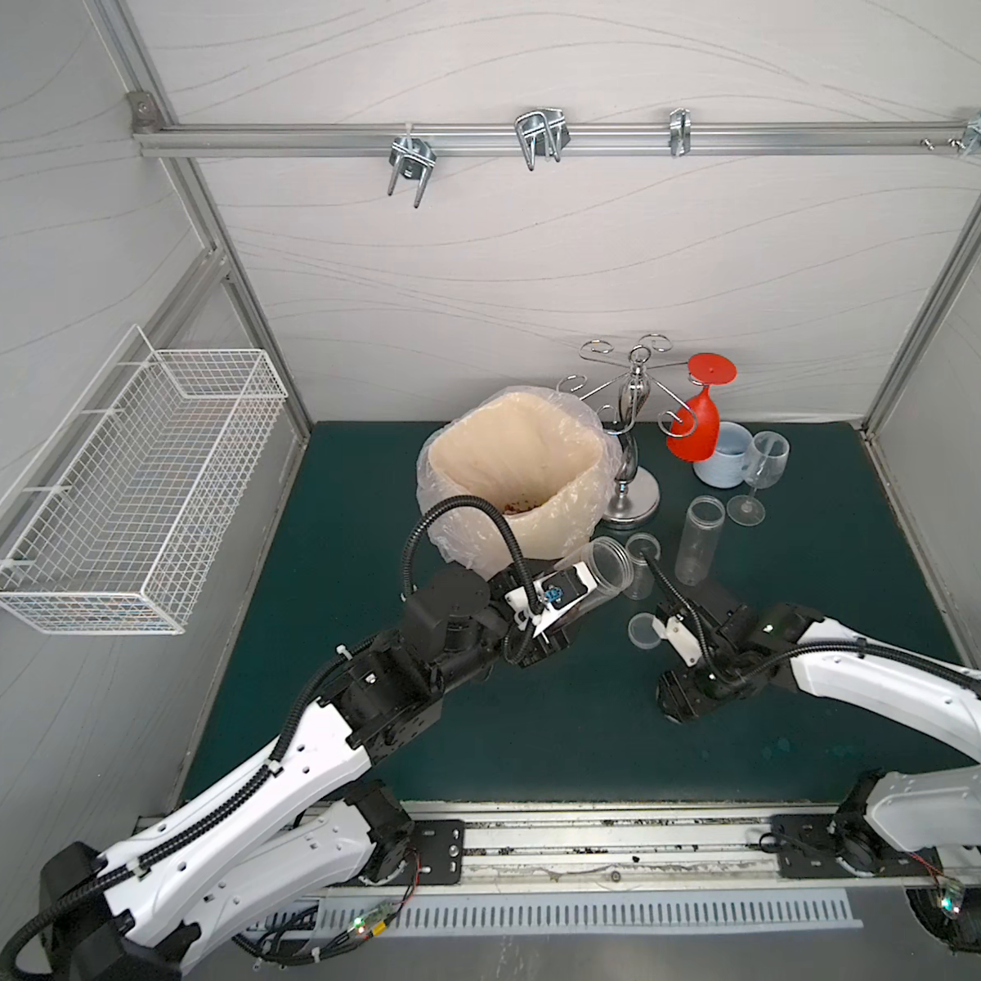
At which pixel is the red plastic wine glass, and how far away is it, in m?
(687, 441), 1.028 m
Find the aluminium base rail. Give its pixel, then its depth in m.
(695, 848), 0.766 m
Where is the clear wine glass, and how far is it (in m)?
(766, 463), 0.996 m
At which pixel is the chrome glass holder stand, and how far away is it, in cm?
(634, 499), 112.5 cm
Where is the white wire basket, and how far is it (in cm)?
(123, 518), 69.9 cm
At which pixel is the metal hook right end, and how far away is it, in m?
(978, 131), 0.780 m
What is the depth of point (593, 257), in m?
0.989
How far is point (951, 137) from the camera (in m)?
0.809
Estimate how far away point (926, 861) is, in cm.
74.1
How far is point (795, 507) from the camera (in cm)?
110.2
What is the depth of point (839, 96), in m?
0.805
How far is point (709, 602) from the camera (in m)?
0.674
